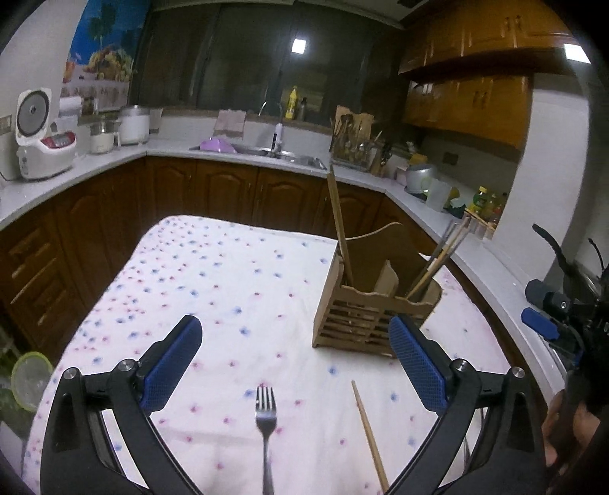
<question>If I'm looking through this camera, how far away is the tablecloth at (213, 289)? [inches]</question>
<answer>14.7 in</answer>
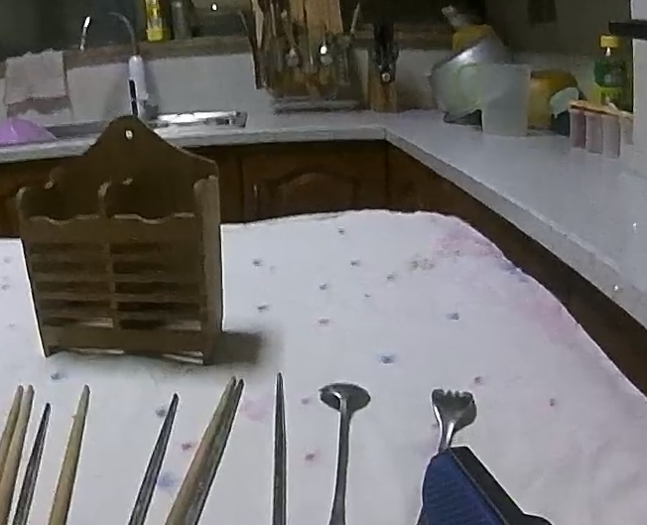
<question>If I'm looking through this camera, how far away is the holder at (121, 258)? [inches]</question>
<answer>17.0 in</answer>
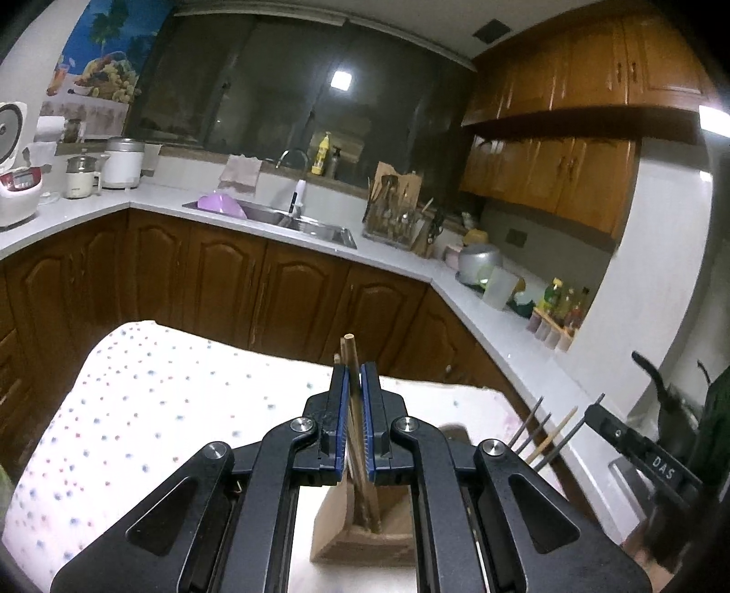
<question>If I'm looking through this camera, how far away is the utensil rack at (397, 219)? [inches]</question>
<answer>57.6 in</answer>
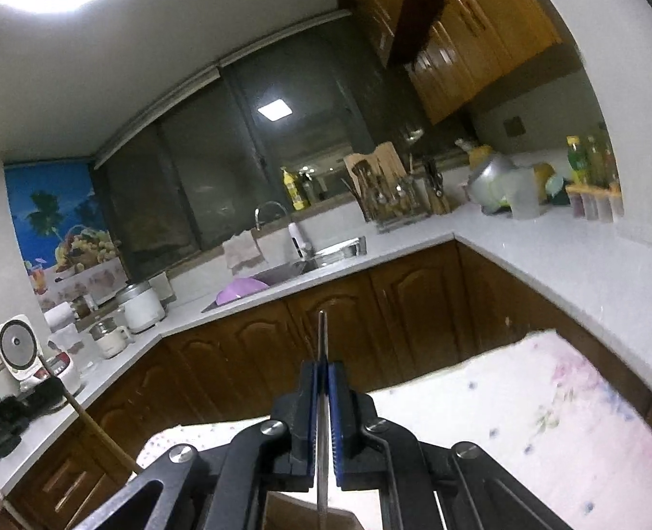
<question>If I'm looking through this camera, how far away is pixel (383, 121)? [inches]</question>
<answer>63.4 in</answer>
